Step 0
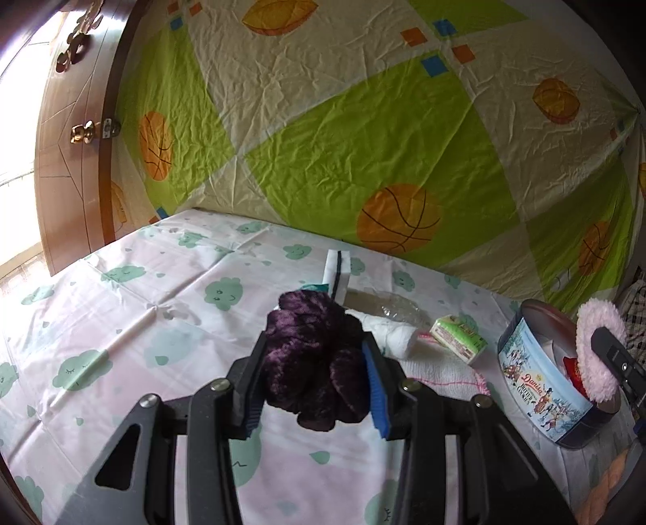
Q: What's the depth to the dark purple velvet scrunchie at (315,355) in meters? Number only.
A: 0.094
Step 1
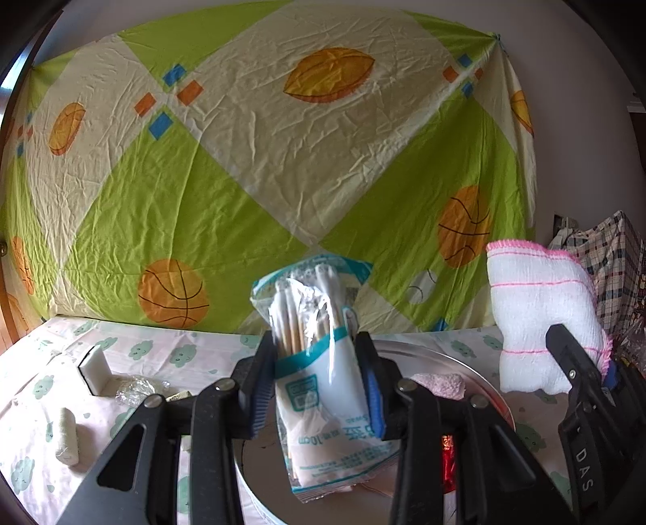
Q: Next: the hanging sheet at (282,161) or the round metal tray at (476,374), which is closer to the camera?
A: round metal tray
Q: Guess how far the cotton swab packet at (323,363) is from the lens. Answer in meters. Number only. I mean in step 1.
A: 0.093
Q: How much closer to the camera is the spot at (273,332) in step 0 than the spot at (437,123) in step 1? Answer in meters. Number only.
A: 0.233
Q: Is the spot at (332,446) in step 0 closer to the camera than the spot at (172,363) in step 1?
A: yes
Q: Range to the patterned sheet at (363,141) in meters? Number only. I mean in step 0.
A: 0.357
